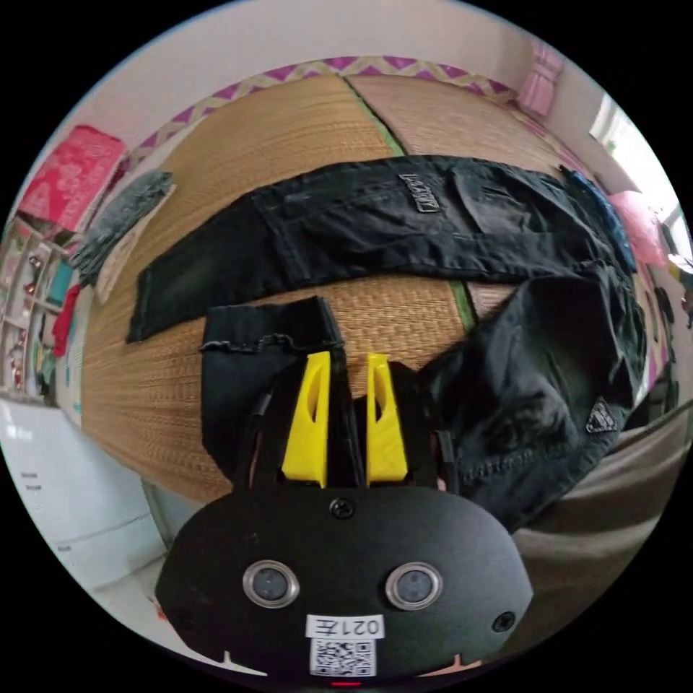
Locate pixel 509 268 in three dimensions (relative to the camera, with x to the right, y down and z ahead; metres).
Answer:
(0.213, -0.111, 0.205)

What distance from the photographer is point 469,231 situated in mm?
216

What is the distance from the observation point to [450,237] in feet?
0.691

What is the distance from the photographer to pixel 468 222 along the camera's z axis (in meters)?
0.217

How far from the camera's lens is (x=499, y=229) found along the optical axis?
21.5 cm

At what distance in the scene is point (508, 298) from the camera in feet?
0.671

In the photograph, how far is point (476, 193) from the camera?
22.7 cm

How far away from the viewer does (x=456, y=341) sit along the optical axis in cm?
18.9

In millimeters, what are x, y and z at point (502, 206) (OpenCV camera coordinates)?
(251, -239, 221)

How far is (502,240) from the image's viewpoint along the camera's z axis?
0.211 metres
